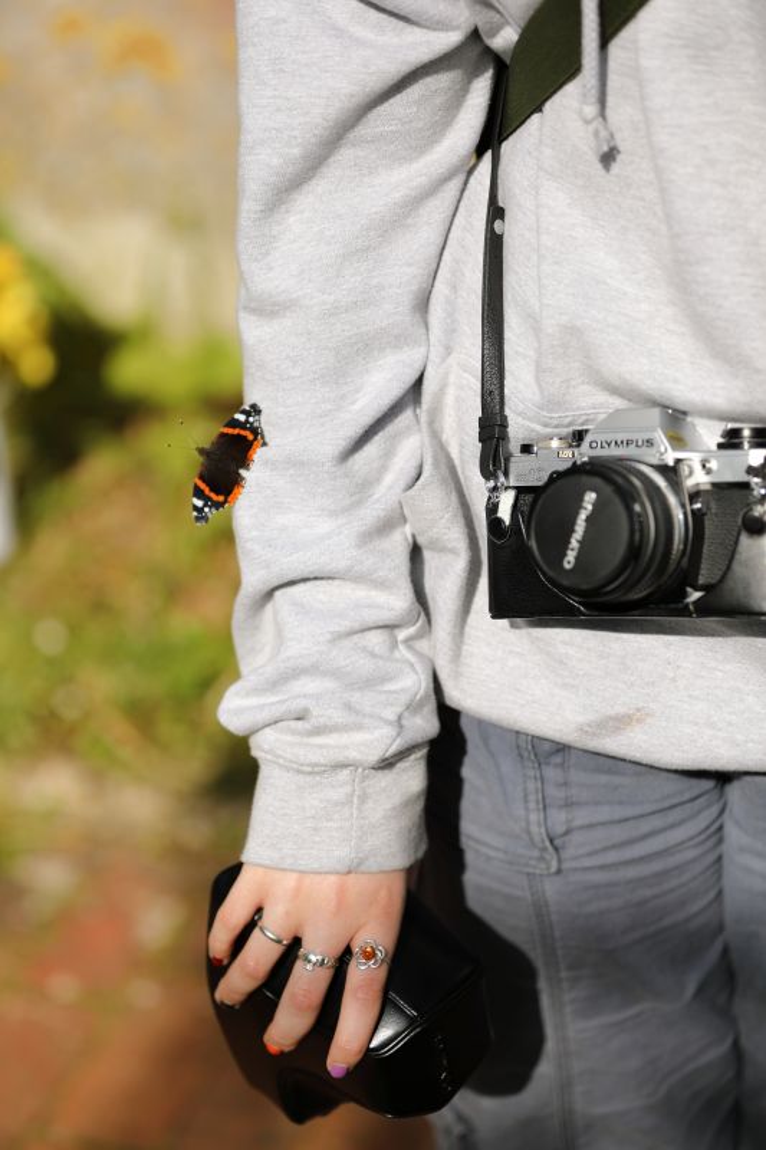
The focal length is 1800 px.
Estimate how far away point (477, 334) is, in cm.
84.3
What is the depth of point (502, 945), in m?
0.90
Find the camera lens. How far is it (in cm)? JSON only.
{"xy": [610, 531], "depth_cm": 73.3}
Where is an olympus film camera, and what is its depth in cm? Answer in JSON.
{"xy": [633, 522], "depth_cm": 72.9}
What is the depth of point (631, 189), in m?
0.78
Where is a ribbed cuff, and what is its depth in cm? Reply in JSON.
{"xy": [338, 817], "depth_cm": 83.3}
